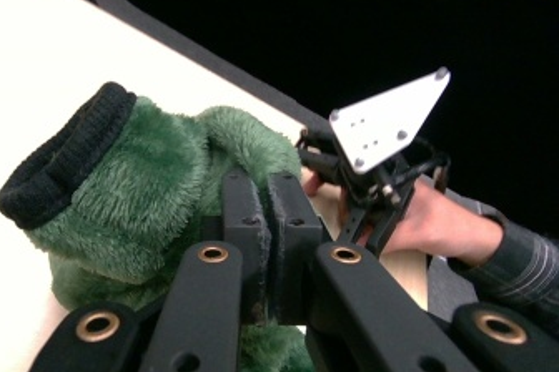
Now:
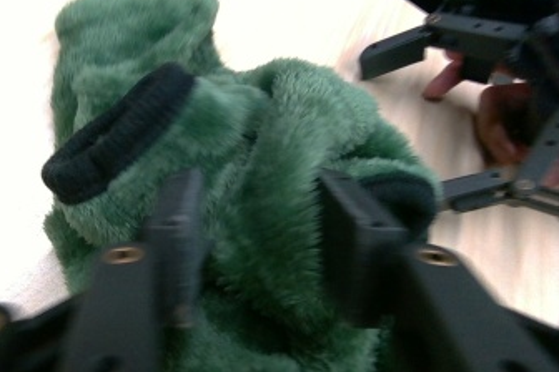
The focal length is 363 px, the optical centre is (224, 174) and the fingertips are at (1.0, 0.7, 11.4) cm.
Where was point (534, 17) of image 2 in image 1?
[339, 154]
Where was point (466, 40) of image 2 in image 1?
[312, 163]
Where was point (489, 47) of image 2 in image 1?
[324, 168]
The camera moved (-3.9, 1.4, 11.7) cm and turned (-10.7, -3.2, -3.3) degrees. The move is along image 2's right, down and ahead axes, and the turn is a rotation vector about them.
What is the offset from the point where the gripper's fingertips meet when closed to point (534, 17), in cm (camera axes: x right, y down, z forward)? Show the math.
Match in image 1: (339, 154)
Lens distortion: small
With the camera's turn undone = (339, 154) rotated by (10.7, 3.2, 3.3) degrees = (368, 91)
Shift in x = 368 - 534 = -166 px
Pixels from centre = 368 - 224 = 144 px
Depth = (focal length * move right - pixels from centre * move ahead) / shift = (363 * (-3.9) - 144 * 11.7) / (-166) = (-1415.7 - 1684.8) / (-166) = -3100.5 / (-166) = 18.7 cm
Right of the camera ≈ 16.2 cm
Down from the camera ≈ -8.2 cm
Offset = (right, down, depth) - fingertips = (16.2, -8.2, 18.7) - (1.0, 0.7, 11.4) = (15.2, -8.9, 7.3) cm
Between the fingers? no
